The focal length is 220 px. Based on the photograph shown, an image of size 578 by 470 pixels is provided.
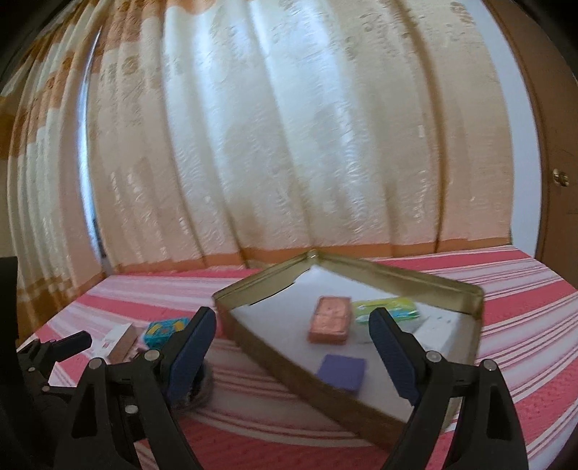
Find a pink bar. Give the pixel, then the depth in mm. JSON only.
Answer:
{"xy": [331, 318], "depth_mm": 244}

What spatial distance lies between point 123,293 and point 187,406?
0.391 meters

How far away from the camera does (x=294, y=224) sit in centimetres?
42.0

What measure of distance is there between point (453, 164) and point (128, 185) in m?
0.727

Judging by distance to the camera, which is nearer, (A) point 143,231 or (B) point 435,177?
(B) point 435,177

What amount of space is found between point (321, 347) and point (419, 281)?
152 millimetres

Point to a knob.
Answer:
(561, 177)

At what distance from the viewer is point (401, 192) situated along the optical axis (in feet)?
1.250

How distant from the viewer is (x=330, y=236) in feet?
1.427

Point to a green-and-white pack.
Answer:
(390, 309)

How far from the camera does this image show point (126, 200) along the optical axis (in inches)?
17.57

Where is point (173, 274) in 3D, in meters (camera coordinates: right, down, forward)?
(-0.288, 0.064, 0.487)

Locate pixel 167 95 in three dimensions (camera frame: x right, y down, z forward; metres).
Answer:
(-0.260, -0.321, 0.327)

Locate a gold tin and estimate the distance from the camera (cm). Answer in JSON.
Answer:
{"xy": [477, 293], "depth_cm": 19.0}

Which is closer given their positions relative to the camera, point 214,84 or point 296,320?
point 296,320

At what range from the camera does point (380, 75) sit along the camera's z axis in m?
0.302

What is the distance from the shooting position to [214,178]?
42.0 centimetres

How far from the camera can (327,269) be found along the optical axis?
1.233 feet

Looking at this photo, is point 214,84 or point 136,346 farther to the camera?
point 214,84

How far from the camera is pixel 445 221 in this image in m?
0.376

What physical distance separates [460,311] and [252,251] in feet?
1.340
